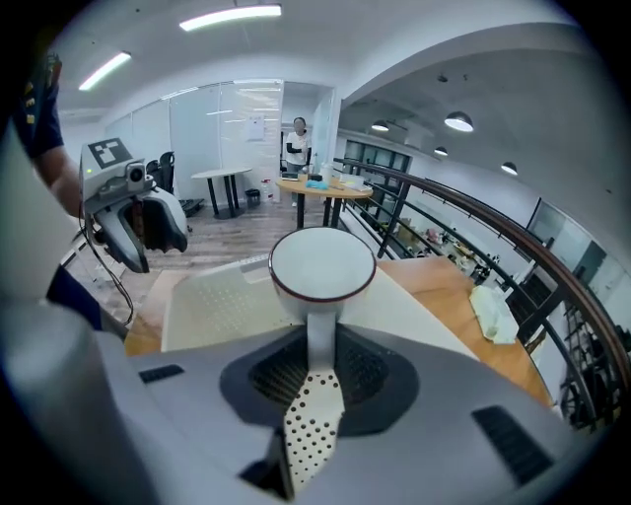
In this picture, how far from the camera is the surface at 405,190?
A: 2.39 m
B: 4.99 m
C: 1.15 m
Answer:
C: 1.15 m
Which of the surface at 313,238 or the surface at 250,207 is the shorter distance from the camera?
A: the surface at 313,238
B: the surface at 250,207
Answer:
A: the surface at 313,238
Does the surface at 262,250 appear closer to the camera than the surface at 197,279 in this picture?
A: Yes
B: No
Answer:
B: No
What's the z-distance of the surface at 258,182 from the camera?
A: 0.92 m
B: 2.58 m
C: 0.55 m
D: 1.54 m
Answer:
B: 2.58 m
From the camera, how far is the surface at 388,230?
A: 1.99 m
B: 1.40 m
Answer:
B: 1.40 m
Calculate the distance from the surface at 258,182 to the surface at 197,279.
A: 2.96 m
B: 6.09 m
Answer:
A: 2.96 m
